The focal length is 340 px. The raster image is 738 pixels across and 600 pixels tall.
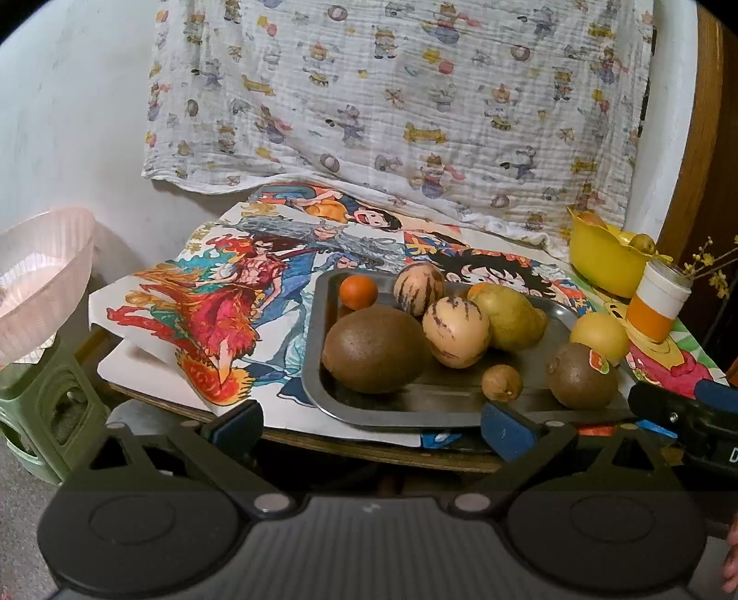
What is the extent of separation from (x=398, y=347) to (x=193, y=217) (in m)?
0.648

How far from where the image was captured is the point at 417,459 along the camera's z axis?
189mm

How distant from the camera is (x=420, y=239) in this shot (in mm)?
495

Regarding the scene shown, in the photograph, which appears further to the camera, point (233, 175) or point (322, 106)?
point (233, 175)

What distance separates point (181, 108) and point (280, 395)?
628mm

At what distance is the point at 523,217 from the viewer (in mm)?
581

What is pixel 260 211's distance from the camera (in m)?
0.451

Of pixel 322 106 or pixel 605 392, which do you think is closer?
pixel 605 392

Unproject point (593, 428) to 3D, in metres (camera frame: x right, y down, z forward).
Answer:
(0.169, 0.083, 0.214)

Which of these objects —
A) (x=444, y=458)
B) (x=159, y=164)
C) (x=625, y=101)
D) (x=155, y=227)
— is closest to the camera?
(x=444, y=458)

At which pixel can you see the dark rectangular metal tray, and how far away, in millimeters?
[318, 323], 249 millimeters

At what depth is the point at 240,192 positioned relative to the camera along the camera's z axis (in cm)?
59.8

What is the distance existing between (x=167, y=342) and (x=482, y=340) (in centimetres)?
21.6

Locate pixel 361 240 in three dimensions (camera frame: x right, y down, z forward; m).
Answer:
(-0.015, -0.108, 0.453)

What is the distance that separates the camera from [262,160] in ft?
1.827

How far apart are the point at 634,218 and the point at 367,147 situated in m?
0.572

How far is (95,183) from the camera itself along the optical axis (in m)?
0.602

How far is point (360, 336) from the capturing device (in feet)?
0.653
